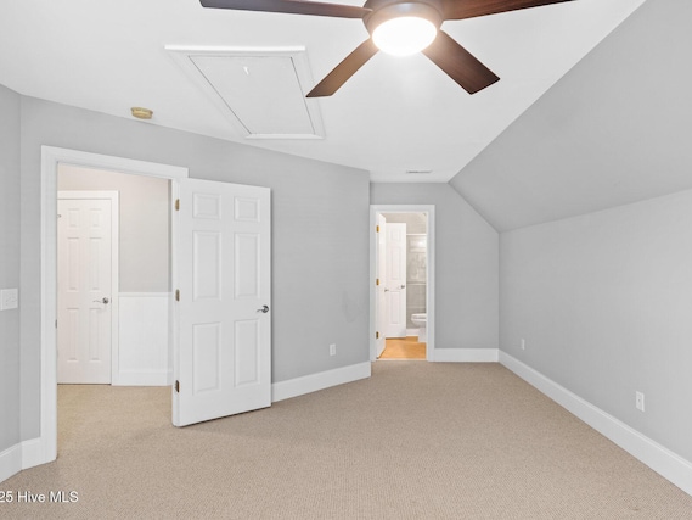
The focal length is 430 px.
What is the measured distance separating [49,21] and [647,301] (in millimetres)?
3796

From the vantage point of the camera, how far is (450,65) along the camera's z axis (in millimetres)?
1731

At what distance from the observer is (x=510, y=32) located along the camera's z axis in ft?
6.78

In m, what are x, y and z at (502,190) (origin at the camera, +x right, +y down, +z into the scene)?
(1.68, -0.74, 4.58)

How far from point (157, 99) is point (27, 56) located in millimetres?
740

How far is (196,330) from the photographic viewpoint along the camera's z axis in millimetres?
3664

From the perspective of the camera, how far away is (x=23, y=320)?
2.92 metres

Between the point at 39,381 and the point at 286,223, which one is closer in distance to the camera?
the point at 39,381

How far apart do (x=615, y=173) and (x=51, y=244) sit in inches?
153

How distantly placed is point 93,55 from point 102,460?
2557 mm

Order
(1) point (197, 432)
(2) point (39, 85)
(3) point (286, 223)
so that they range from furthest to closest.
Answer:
(3) point (286, 223) → (1) point (197, 432) → (2) point (39, 85)

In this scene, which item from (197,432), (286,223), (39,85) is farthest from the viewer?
(286,223)

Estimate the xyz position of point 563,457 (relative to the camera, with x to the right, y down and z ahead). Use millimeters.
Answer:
(1491, 1349, 2917)

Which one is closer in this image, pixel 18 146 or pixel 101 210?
pixel 18 146

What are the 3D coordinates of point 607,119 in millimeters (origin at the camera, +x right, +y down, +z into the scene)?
(1555, -831, 2527)

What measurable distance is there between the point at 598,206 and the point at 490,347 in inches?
115

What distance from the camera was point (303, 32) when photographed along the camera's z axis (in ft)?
6.91

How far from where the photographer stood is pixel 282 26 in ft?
6.74

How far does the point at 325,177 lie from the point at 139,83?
2.28 metres

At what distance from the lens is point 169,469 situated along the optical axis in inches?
112

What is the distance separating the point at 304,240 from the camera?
4.56 meters

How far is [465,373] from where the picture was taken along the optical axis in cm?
521
